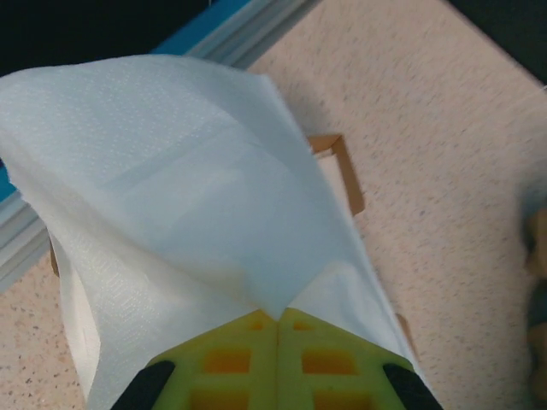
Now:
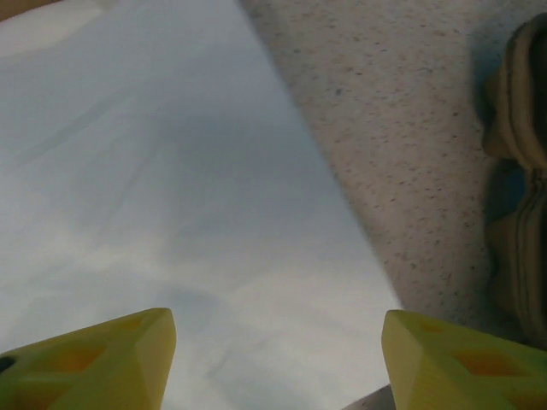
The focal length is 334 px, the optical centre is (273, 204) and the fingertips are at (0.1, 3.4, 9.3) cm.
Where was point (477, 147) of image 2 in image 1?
[521, 265]
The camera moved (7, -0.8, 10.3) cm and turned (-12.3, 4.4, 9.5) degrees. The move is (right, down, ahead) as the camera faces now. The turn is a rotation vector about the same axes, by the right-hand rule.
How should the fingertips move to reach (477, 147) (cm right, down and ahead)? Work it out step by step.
In image 1: (521, 265)
Lens distortion: small
Without the rotation = (521, 265) rotated by (12.3, -4.4, -9.5) degrees = (483, 154)
Parallax in y = 154 - 147 = 7 px, too small to triangulate
Estimated depth ≈ 25.0 cm
Right of the camera ≈ 15.5 cm
Down from the camera ≈ -4.3 cm
From the fingertips = (right, down, depth) - fingertips = (15.5, -4.3, 25.0) - (0.1, 3.4, 9.3) = (15.4, -7.7, 15.7) cm
Between the fingers? no
